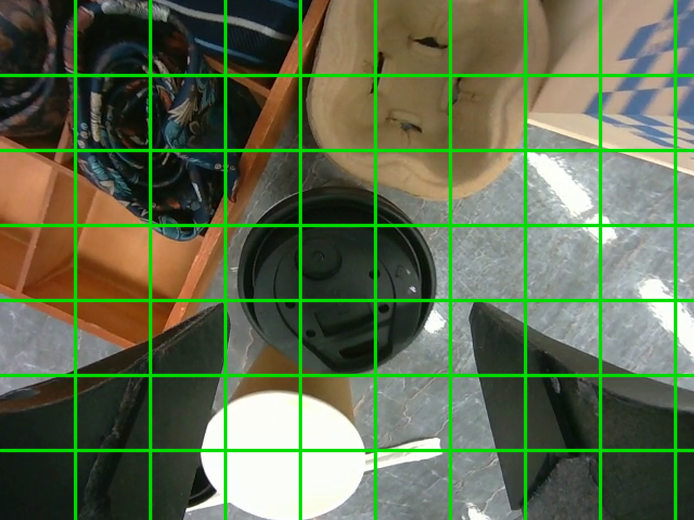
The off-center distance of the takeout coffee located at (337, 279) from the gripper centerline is 0.5 cm to the left.
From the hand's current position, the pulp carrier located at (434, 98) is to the right.
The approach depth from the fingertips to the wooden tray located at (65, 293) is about 7.0 cm.
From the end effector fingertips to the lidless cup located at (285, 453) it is 11.7 cm.
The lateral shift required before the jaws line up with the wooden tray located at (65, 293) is 17.6 cm to the left.
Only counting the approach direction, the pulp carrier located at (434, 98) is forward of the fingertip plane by 14.2 cm.
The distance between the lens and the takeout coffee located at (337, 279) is 17.6 cm.
